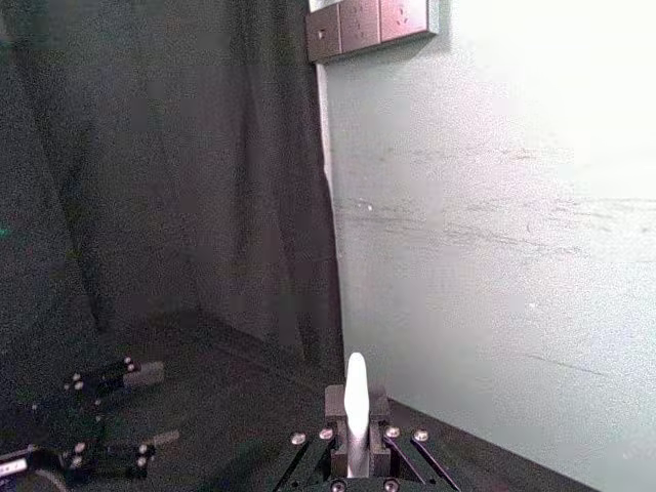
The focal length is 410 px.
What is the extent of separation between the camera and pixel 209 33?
72.1 cm

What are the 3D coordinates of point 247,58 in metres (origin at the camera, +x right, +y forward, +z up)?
(-0.152, 0.765, 0.357)

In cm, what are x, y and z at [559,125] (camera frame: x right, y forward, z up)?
(33.0, 57.1, 17.2)

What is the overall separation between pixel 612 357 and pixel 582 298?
0.310 feet

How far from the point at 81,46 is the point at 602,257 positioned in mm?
848

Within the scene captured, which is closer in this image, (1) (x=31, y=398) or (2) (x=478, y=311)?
(1) (x=31, y=398)

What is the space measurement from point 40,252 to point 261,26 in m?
0.556

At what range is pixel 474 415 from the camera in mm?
774

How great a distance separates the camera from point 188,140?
0.748 m

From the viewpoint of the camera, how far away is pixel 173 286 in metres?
0.808

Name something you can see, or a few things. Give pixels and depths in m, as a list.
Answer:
- handle [356,402]: 0.141 m

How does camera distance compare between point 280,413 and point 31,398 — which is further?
point 31,398

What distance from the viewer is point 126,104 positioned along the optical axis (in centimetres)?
68.1

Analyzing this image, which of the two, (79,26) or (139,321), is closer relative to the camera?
(79,26)

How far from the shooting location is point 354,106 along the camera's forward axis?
0.796 metres

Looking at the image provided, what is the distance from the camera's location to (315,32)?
76.6 centimetres

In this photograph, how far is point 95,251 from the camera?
70.4 centimetres

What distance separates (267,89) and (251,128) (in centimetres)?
8.1
